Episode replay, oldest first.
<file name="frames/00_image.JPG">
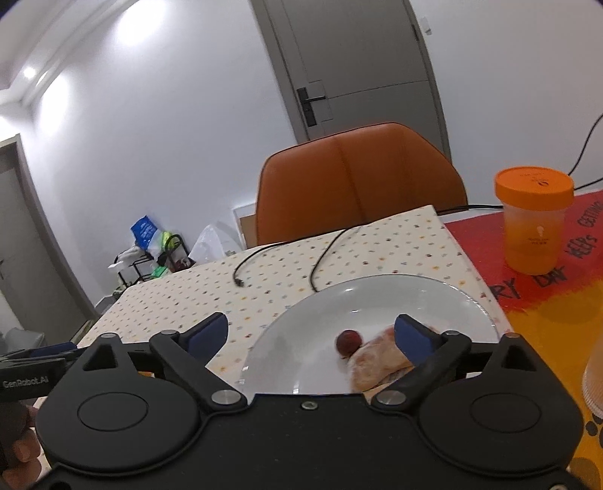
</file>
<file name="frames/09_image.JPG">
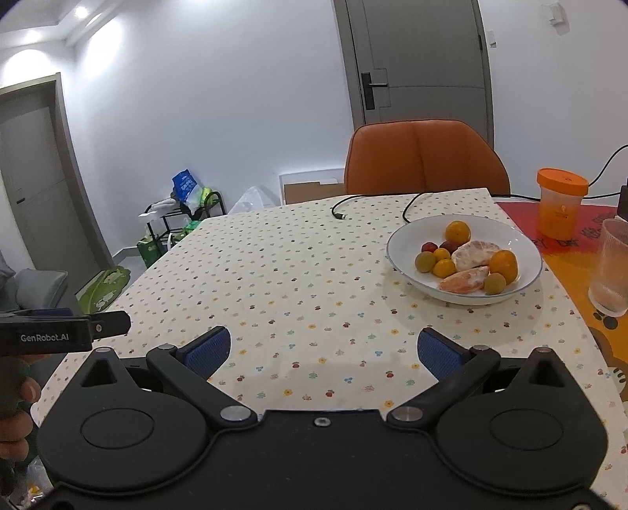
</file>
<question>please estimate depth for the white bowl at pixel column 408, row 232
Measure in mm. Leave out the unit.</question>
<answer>411</answer>
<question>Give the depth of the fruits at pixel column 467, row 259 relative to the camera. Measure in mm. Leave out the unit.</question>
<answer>352</answer>
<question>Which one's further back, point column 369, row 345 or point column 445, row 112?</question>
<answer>point column 445, row 112</answer>
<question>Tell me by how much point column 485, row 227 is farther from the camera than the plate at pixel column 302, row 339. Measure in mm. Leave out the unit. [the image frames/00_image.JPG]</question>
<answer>110</answer>
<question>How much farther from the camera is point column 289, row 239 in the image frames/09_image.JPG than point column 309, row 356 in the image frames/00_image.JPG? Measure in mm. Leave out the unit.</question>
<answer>270</answer>
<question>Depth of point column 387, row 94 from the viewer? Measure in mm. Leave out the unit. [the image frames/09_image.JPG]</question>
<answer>1513</answer>
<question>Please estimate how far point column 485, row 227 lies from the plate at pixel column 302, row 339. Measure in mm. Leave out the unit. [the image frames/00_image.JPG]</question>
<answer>325</answer>
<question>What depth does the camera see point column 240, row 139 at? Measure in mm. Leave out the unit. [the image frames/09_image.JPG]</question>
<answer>1800</answer>
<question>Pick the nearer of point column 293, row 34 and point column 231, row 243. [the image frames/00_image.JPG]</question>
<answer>point column 293, row 34</answer>
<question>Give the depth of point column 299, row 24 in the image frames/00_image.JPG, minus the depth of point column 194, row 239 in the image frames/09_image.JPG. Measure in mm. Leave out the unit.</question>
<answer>615</answer>
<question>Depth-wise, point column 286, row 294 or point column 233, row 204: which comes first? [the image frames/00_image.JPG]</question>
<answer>point column 286, row 294</answer>
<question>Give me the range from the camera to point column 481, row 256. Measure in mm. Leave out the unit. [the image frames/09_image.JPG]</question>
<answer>351</answer>
